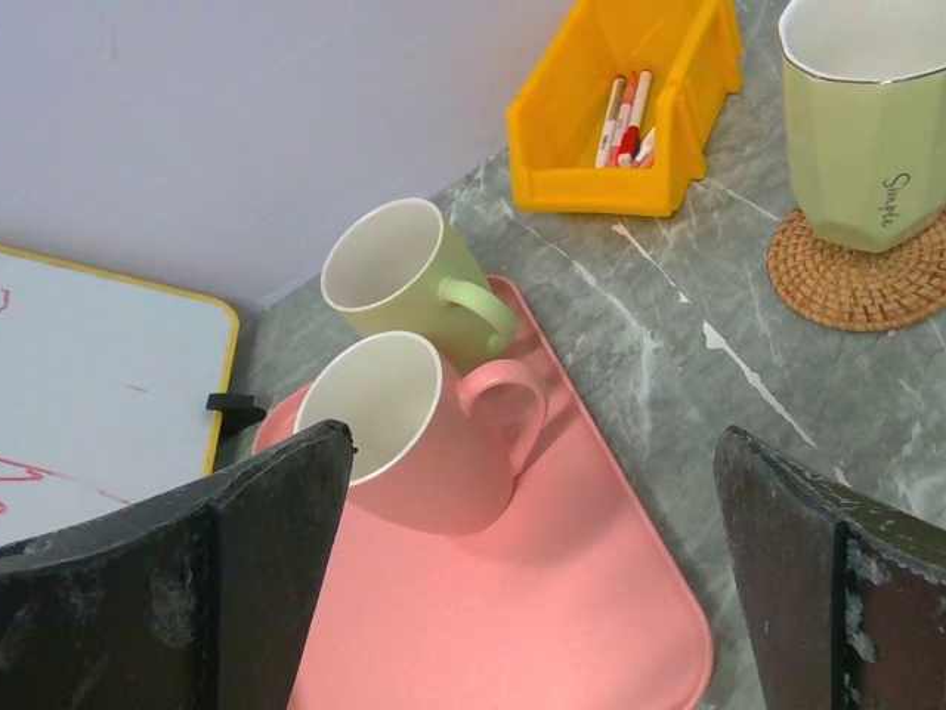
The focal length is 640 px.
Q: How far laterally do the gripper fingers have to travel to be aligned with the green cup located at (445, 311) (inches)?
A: left 2.2
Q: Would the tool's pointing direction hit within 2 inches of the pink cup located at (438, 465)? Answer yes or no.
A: No.
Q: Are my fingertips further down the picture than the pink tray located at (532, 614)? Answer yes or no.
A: No.
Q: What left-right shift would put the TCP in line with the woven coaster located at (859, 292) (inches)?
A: right 6.6
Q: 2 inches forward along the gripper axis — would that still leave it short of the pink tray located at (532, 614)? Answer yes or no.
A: No.
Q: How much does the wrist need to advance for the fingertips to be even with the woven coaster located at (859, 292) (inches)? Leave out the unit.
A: 6.4
